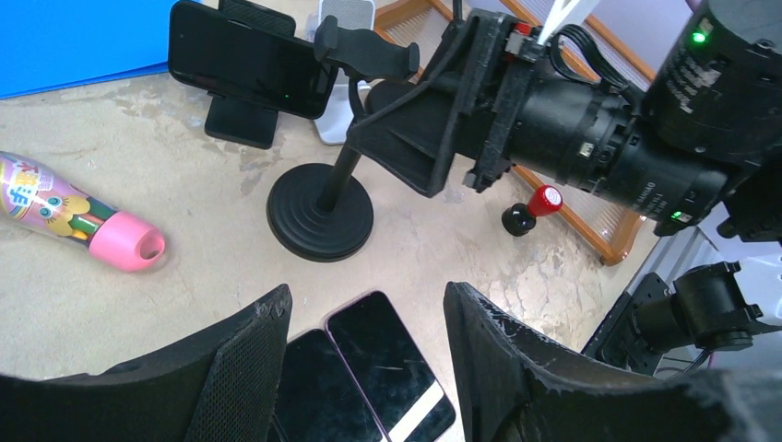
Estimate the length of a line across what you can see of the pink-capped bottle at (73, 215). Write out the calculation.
Actual size: about 3.7 cm
Edges: (63, 237), (85, 193)
Size in the image = sqrt((85 - 63)^2 + (237 - 193)^2) = 49 px
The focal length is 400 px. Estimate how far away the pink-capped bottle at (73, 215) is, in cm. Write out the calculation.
Distance from the camera = focal length * actual size / size in the image = 400 * 3.7 / 49 = 30.2 cm
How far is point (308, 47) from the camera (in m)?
0.37
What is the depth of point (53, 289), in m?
0.30
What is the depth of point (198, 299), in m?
0.34
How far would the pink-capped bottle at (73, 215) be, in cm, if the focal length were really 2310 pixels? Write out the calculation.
Distance from the camera = focal length * actual size / size in the image = 2310 * 3.7 / 49 = 174.4 cm
